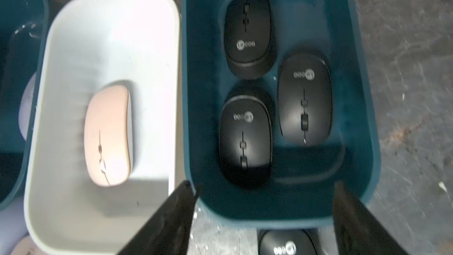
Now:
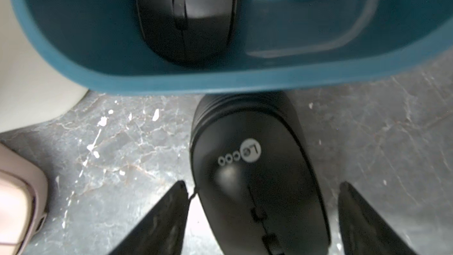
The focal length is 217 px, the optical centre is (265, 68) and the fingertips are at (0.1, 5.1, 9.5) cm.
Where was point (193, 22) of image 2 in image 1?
[250, 169]
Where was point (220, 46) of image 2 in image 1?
[264, 180]
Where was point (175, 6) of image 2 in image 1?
[242, 162]
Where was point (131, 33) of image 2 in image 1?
[219, 175]
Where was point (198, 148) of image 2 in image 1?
[263, 242]
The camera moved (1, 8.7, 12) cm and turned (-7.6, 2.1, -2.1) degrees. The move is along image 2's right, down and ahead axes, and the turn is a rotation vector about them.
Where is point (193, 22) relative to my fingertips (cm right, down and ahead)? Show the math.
Match in image 1: (250, 169)
Lens distortion: small, but non-square pixels can throw off triangulation
Estimated depth ≈ 11.0 cm
Right of the camera = (x − centre x) × depth / focal length = (193 − 265) × 11.0 / 217 = -3.6 cm
Down from the camera = (y − centre y) × depth / focal length = (22 − 68) × 11.0 / 217 = -2.3 cm
From the fingertips = (right, down, depth) − fingertips = (-3.6, -2.3, 11.0) − (0.1, 5.1, 9.5) = (-3.7, -7.4, 1.5) cm
Between the fingers? no
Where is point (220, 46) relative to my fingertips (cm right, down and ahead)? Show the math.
Match in image 1: (264, 180)
Lens distortion: small, but non-square pixels can throw off triangulation
Estimated depth ≈ 11.4 cm
Right of the camera = (x − centre x) × depth / focal length = (220 − 265) × 11.4 / 217 = -2.4 cm
Down from the camera = (y − centre y) × depth / focal length = (46 − 68) × 11.4 / 217 = -1.2 cm
From the fingertips = (right, down, depth) − fingertips = (-2.4, -1.2, 11.4) − (0.1, 5.1, 9.5) = (-2.5, -6.3, 1.9) cm
Between the fingers? no
